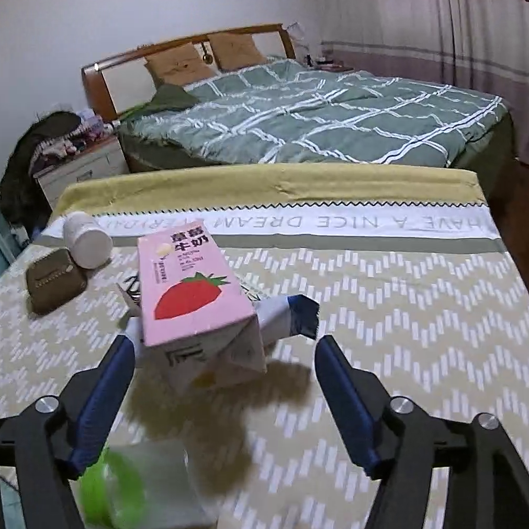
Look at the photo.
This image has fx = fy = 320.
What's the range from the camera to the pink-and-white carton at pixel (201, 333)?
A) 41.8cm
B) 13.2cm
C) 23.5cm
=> B
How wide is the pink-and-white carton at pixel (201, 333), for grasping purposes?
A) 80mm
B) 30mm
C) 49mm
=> C
